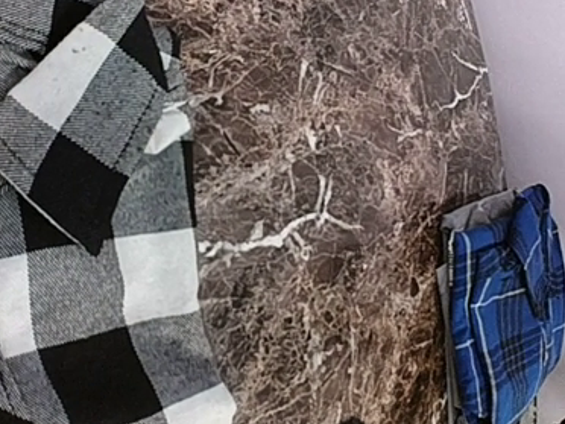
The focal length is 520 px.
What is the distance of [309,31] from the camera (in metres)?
0.33

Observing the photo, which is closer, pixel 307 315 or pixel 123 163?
pixel 123 163

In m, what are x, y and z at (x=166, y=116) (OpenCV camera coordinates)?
(-0.044, -0.036, 0.193)

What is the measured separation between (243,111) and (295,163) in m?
0.05

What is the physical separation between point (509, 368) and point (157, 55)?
1.409 ft

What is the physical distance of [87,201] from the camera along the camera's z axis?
0.16 metres

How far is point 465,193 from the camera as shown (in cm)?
51.1

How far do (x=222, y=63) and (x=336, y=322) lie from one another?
17.8cm

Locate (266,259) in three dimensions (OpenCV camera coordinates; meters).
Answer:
(-0.009, 0.026, 0.286)

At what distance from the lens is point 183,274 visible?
0.680ft

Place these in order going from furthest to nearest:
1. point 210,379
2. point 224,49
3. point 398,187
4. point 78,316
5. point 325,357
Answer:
point 398,187, point 325,357, point 224,49, point 210,379, point 78,316

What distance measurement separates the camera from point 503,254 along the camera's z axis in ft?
1.44

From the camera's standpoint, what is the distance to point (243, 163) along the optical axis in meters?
0.28

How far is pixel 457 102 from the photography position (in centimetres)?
51.4

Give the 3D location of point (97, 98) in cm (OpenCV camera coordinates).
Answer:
(-6.2, -3.8, 16.6)

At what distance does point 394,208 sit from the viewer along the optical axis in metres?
0.40

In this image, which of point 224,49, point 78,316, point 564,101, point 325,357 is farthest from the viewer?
point 564,101

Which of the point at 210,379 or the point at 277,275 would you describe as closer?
the point at 210,379

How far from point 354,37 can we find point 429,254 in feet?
0.64

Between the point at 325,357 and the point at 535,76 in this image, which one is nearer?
the point at 325,357

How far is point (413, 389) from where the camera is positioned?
416 millimetres

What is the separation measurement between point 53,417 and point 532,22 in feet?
2.28

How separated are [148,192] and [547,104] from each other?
2.003 feet
